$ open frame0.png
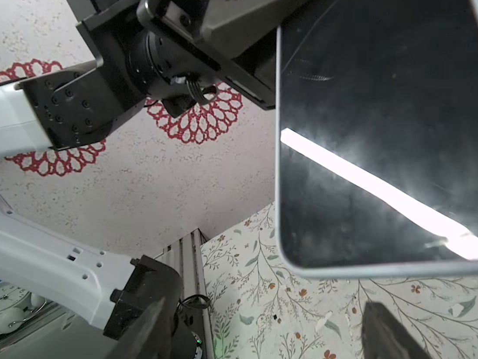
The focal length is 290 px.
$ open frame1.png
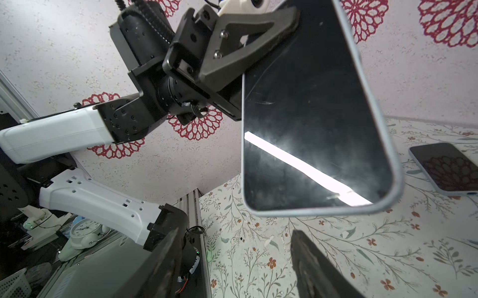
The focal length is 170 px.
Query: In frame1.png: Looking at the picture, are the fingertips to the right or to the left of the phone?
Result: Left.
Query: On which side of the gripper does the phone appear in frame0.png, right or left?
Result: Right.
